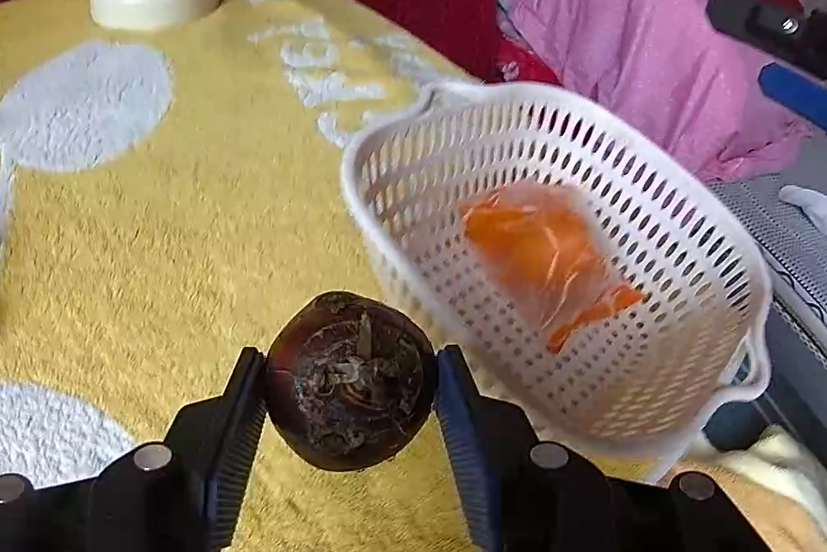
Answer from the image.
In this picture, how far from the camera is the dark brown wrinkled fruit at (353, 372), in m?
0.107m.
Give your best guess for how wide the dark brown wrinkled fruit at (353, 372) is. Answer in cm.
4.0cm.
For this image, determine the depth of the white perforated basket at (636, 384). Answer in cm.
19.3cm.
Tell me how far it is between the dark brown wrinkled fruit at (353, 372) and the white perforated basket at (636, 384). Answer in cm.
15.8cm.
